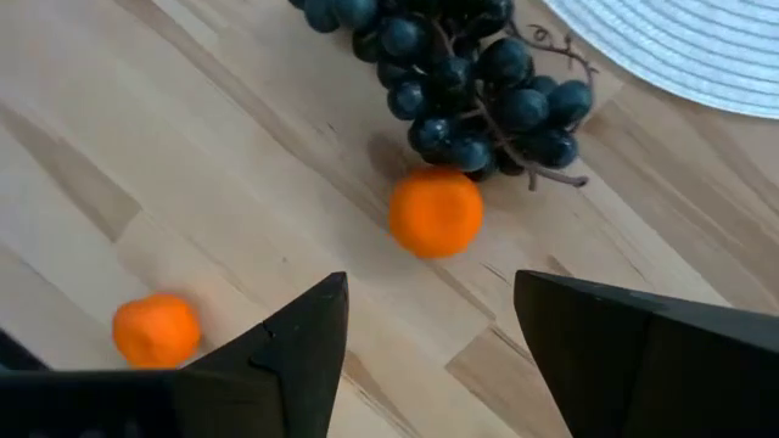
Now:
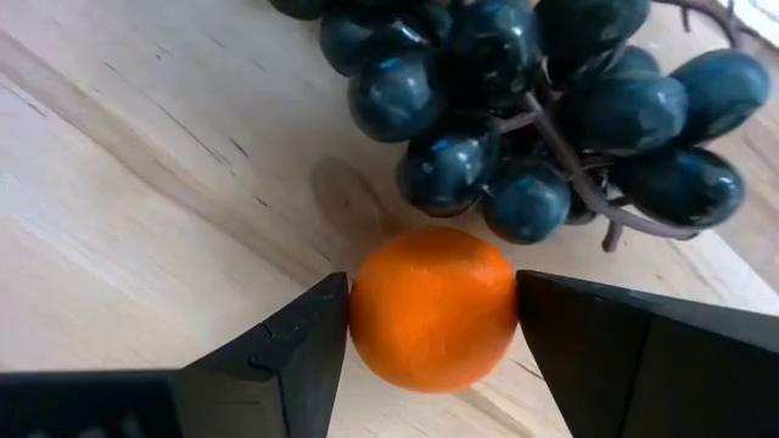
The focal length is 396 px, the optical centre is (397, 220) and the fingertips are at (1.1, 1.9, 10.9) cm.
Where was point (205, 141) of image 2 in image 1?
[314, 124]
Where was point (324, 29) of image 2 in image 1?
[379, 68]
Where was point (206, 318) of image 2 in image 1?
[307, 225]
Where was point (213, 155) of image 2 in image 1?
[317, 130]
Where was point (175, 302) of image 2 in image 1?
[293, 215]
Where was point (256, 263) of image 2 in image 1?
[336, 194]
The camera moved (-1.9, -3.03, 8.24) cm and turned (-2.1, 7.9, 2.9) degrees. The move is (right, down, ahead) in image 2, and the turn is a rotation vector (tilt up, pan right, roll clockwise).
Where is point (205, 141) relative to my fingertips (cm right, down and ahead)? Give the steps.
Match in image 1: (314, 124)
Lens distortion: small
Without the rotation = (314, 124) rotated by (2.1, -7.9, -2.9) degrees = (248, 110)
Disparity in x = 248 - 205 = 43 px
Pixels from centre = 248 - 397 = -149 px
Depth = (focal length * move right - pixels from centre * move ahead) / disparity = (396 * (-1.9) - (-149) * 8.24) / 43 = (-752.4 - (-1227.76)) / 43 = 475.36 / 43 = 11.1 cm
Right of the camera = (x - centre x) * depth / focal length = (205 - 397) * 11.1 / 396 = -5.4 cm
Down from the camera = (y - centre y) * depth / focal length = (141 - 220) * 11.1 / 396 = -2.2 cm
From the fingertips = (right, down, depth) - fingertips = (-5.4, -2.2, 11.1) - (1.1, 1.9, 10.9) = (-6.5, -4.1, 0.2) cm
Would the fingertips close on that exact spot? no
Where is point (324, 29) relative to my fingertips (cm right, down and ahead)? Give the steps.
Match in image 1: (379, 68)
Lens distortion: small, but the shift is too small to rely on once the turn is undone
Depth ≈ 9.5 cm
Right of the camera = (x - centre x) * depth / focal length = (324 - 397) * 9.5 / 396 = -1.8 cm
Down from the camera = (y - centre y) * depth / focal length = (29 - 220) * 9.5 / 396 = -4.6 cm
From the fingertips = (right, down, depth) - fingertips = (-1.8, -4.6, 9.5) - (1.1, 1.9, 10.9) = (-2.9, -6.5, -1.4) cm
Would the fingertips close on that exact spot? no
